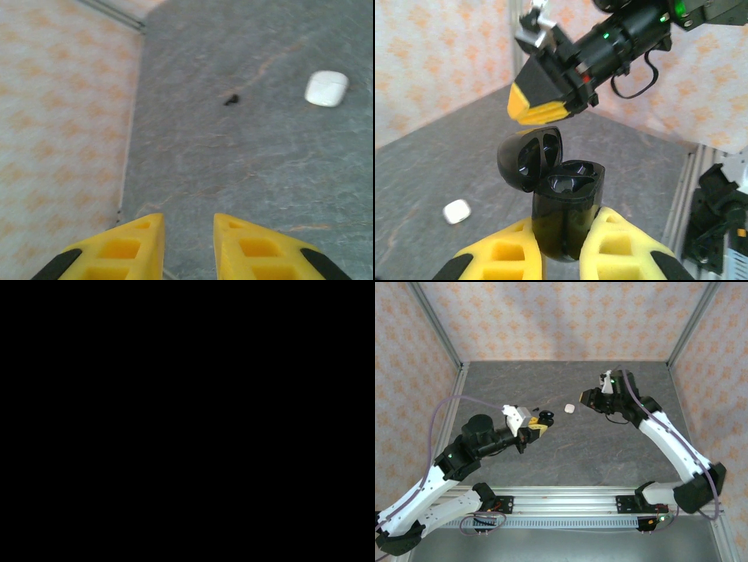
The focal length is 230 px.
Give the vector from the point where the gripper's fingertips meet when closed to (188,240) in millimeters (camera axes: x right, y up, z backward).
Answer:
(-1, -179, -378)

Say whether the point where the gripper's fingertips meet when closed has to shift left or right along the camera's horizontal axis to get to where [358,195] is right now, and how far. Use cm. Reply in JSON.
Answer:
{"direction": "right", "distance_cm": 20.4}

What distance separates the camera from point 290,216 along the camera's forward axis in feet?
1.077

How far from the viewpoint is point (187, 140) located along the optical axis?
517mm

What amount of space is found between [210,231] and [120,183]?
462mm

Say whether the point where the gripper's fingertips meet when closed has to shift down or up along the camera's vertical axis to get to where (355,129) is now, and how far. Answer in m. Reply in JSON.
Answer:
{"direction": "up", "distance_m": 0.046}

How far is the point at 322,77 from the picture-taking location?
0.301m

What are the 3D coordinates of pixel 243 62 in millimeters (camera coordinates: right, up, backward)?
(103, 142, -425)

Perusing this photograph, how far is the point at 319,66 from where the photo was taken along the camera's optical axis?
324mm

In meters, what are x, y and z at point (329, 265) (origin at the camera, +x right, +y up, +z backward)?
(0.035, -0.032, -0.056)

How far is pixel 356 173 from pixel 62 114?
71.1cm

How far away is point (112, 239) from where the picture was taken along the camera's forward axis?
70 mm

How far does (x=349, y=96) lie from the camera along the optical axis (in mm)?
293

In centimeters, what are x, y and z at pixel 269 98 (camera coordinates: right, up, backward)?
(13.4, 6.5, -37.7)

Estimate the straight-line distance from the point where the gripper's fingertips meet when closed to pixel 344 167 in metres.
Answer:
0.276

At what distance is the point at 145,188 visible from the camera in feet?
2.021

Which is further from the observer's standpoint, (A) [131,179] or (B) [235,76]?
(A) [131,179]

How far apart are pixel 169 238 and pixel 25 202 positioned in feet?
1.369

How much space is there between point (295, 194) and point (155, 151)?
37.0 centimetres

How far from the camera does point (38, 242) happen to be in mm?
637

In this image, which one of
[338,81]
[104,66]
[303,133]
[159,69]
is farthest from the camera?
[104,66]

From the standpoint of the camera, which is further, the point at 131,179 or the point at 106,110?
the point at 106,110

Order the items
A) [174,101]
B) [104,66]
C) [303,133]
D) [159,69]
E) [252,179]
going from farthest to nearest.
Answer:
[104,66], [159,69], [174,101], [252,179], [303,133]

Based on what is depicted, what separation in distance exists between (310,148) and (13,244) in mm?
747

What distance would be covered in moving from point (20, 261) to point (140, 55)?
68.4 centimetres

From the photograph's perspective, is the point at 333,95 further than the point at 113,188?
No

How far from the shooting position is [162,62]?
25.07 inches
